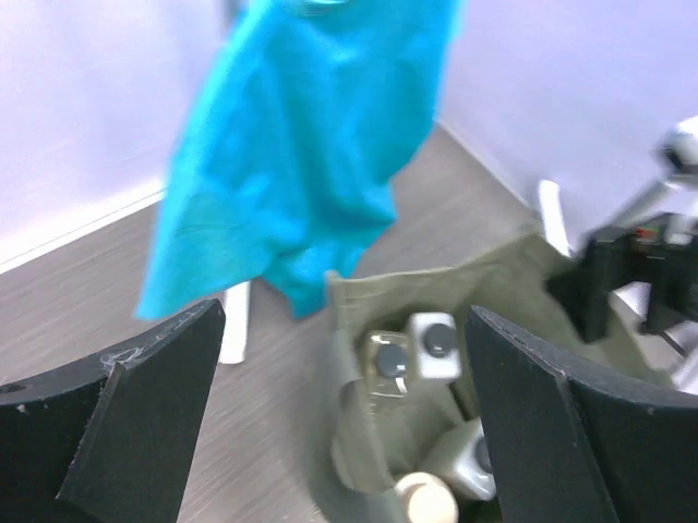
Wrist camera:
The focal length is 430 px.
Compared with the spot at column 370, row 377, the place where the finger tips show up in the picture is higher.
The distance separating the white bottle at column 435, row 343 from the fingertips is 32.4 cm.
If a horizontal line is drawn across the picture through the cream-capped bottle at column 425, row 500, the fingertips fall above it.
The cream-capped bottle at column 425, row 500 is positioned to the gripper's right.
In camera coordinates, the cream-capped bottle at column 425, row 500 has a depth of 40.1 cm.
